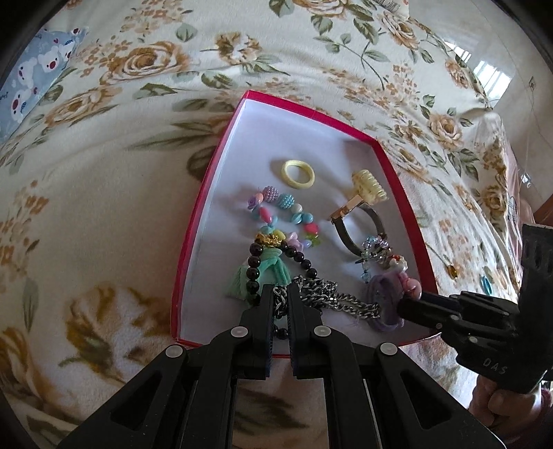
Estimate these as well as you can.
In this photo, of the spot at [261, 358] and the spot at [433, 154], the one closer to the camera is the spot at [261, 358].
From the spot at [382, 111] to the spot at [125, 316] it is sixty-four centimetres.
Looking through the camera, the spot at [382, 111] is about forty-six centimetres away.
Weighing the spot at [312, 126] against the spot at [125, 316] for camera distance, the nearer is the spot at [125, 316].
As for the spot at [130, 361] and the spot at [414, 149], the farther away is the spot at [414, 149].
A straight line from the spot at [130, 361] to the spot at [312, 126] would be thirty-five centimetres long.
